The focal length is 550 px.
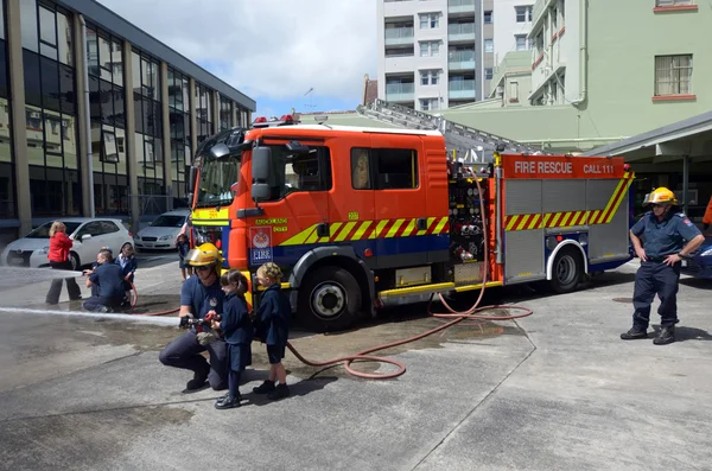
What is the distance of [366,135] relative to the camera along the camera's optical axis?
744 centimetres

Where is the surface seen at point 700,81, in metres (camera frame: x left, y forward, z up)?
(-13.51, 21.67, 6.04)

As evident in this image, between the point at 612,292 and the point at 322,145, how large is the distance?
20.1ft

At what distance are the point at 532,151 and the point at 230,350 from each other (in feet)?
25.9

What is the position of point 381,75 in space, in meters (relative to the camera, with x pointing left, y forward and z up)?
(-2.62, 56.88, 16.47)

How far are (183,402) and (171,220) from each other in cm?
1777

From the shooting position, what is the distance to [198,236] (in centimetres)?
759

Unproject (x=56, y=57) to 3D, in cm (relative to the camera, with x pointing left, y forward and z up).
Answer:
(1085, 2003, 645)

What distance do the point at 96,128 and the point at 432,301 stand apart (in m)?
18.5

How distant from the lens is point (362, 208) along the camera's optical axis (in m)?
7.39

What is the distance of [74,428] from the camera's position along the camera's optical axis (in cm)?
420

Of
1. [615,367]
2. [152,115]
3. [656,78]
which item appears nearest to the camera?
[615,367]

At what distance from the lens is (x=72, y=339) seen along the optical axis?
7.16 m

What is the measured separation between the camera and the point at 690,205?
826 inches

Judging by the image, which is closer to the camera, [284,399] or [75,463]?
[75,463]

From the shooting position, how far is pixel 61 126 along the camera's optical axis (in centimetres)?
2017

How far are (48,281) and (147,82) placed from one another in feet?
64.6

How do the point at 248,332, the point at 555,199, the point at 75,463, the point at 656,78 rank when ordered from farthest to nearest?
the point at 656,78 → the point at 555,199 → the point at 248,332 → the point at 75,463

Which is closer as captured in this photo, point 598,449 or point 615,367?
point 598,449

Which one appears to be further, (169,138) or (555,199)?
(169,138)

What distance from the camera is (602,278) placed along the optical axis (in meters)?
11.6

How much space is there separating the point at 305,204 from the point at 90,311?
166 inches

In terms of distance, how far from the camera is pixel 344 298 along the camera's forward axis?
733 cm
